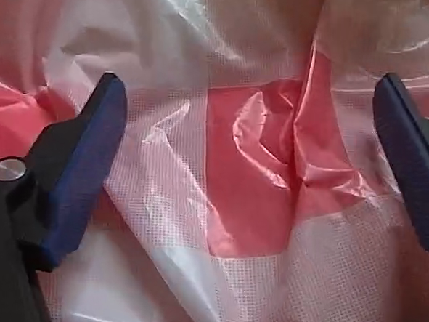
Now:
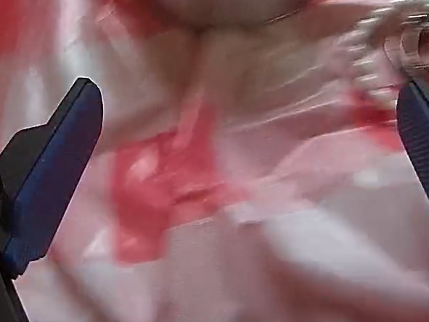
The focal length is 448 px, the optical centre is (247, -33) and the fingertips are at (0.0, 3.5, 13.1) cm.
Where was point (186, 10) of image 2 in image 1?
out of view
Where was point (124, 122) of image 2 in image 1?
[228, 57]
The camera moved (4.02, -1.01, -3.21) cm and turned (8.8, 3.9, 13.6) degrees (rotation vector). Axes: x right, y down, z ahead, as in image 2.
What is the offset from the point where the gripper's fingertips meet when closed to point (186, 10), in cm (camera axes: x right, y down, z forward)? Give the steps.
In image 1: out of view, so can't triangulate
Depth by eye ~ 20.4 cm
Right of the camera = (x - centre x) * depth / focal length = (186 - 247) * 20.4 / 448 = -2.8 cm
Down from the camera = (y - centre y) * depth / focal length = (10 - (-33)) * 20.4 / 448 = 2.0 cm
From the fingertips = (right, down, depth) - fingertips = (-2.8, 2.0, 20.4) - (0.0, 3.5, 13.1) = (-2.8, -1.5, 7.3) cm
If I closed now, would that point be between the fingertips? no
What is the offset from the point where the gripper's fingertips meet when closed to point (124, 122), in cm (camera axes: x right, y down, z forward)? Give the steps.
In image 1: (228, 57)
Lens distortion: too large to triangulate
Depth by eye ~ 16.4 cm
Right of the camera ~ -4.8 cm
Down from the camera ~ 6.1 cm
From the fingertips = (right, down, depth) - fingertips = (-4.8, 6.1, 16.4) - (0.0, 3.5, 13.1) = (-4.8, 2.6, 3.3) cm
If I closed now, would that point be between the fingertips? no
